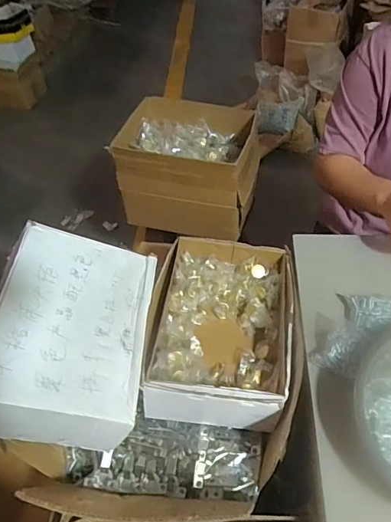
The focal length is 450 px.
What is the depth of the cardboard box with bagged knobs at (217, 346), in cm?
72.5
